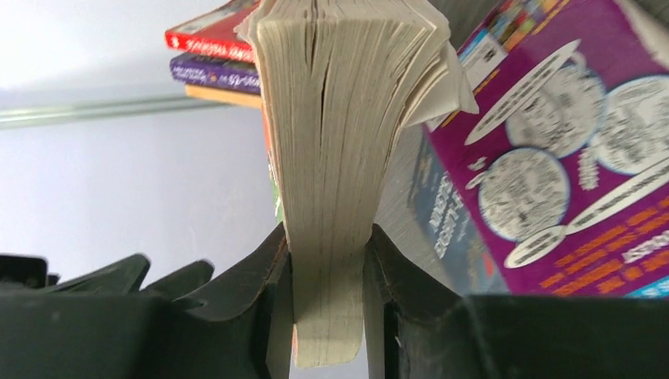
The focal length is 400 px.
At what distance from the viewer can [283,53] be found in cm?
7.4

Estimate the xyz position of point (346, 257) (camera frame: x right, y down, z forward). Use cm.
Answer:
(0.3, 2.0, 11.8)

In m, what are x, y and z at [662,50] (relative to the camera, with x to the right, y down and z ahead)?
(0.136, -0.058, 0.163)

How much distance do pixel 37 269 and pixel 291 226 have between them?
0.33 m

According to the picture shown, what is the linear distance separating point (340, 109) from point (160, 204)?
79.2cm

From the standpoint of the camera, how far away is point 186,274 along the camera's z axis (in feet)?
0.98

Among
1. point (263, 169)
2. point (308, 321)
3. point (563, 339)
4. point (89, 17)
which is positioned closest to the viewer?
point (563, 339)

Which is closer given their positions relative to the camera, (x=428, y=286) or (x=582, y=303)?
(x=582, y=303)

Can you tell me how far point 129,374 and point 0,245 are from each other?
0.90 meters

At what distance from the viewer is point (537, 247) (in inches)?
8.10

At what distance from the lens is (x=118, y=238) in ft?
2.48

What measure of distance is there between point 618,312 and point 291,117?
6.4 centimetres

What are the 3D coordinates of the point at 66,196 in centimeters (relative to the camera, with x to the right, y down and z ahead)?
(-51.1, 1.4, 76.8)

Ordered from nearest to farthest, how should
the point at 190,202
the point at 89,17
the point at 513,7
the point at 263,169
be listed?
1. the point at 513,7
2. the point at 89,17
3. the point at 190,202
4. the point at 263,169

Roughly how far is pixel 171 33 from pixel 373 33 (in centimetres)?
35.5

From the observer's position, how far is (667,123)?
164mm

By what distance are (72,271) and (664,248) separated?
83.3 cm

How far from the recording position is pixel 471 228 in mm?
310

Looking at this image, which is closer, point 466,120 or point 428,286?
point 428,286

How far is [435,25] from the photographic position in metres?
0.09

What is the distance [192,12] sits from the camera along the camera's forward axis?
68.7 cm

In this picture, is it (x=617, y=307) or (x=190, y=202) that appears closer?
(x=617, y=307)

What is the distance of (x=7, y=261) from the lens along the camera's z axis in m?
0.32
